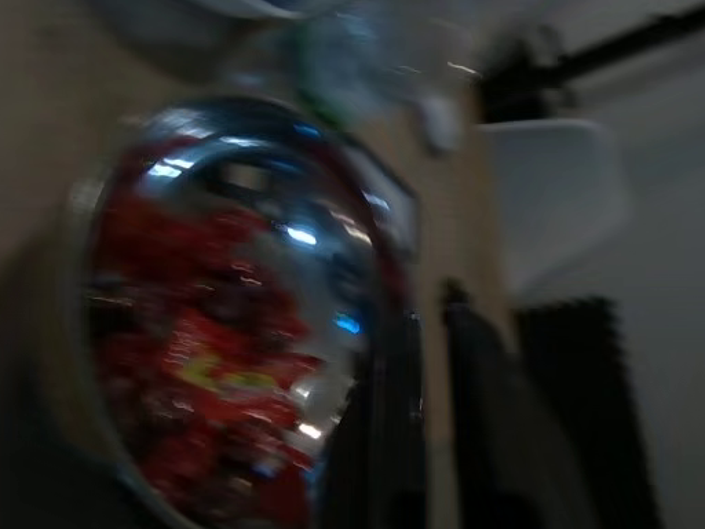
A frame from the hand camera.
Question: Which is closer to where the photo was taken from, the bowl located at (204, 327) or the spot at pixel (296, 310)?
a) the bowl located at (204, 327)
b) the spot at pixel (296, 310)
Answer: a

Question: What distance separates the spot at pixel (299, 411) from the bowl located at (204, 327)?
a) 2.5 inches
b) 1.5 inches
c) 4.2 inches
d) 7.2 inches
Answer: a

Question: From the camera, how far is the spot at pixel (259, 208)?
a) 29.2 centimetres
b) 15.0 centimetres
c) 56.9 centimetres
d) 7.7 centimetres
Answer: a

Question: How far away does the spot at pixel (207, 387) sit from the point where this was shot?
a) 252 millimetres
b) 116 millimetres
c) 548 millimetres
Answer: a

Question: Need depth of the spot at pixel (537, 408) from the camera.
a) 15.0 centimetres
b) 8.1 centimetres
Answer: b

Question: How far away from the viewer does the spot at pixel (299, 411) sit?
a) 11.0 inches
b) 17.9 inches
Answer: a

